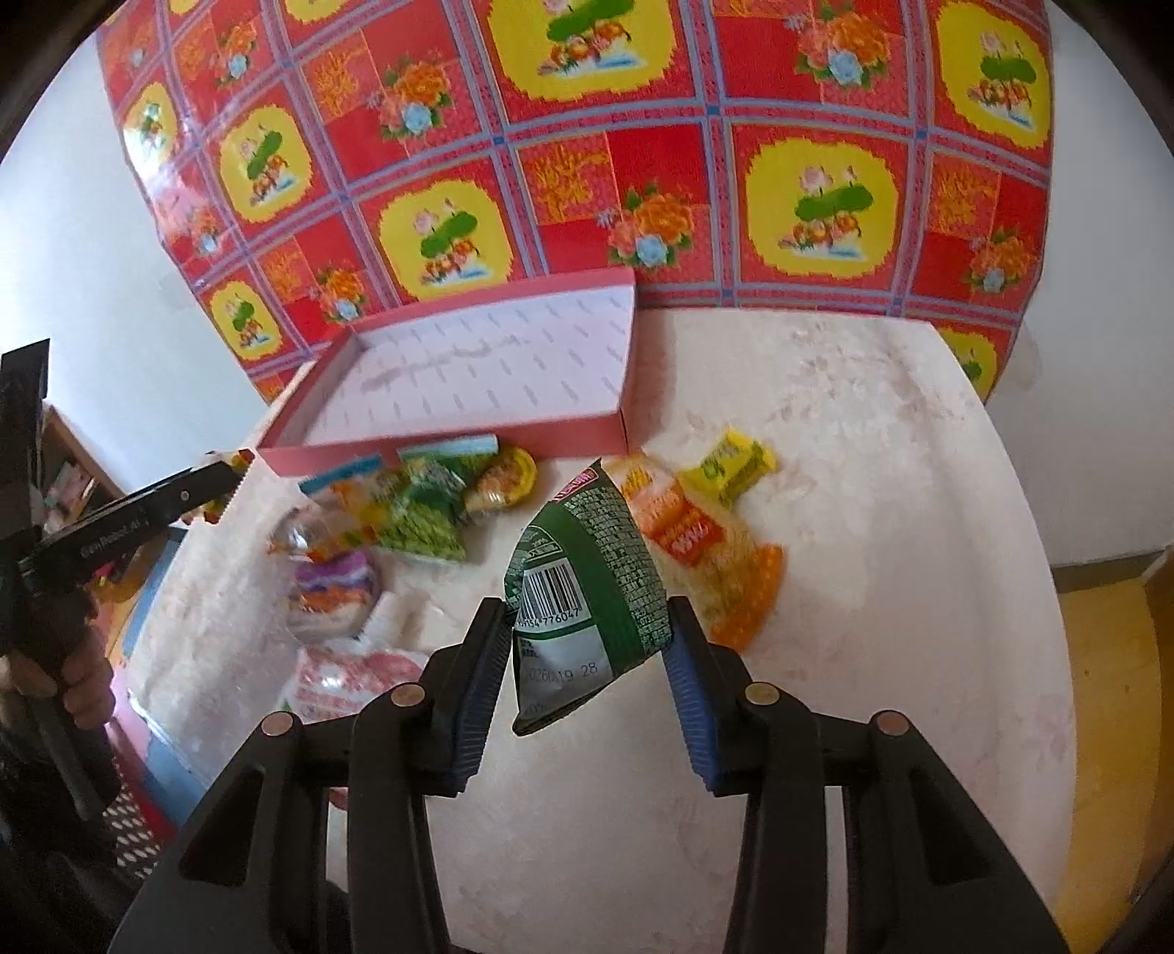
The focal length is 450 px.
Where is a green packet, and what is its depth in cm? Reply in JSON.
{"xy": [585, 591], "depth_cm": 10.2}
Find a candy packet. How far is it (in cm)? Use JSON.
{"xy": [706, 555], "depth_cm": 17.2}
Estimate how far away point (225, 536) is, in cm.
27.2
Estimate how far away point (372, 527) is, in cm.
23.2
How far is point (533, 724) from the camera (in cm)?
10.2
